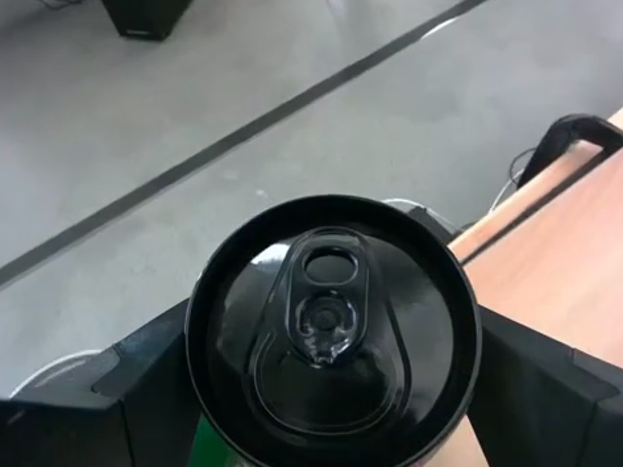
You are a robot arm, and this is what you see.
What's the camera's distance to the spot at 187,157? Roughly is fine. 1.6 metres
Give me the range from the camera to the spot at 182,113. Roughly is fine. 1.7 metres
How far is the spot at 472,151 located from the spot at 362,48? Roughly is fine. 0.7 metres
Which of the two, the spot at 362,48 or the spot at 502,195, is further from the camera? The spot at 362,48
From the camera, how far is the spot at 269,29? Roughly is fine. 2.0 metres
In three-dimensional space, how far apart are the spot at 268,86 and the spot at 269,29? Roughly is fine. 0.4 metres
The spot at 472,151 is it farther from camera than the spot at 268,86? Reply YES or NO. NO
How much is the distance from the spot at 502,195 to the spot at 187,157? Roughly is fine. 1.1 metres
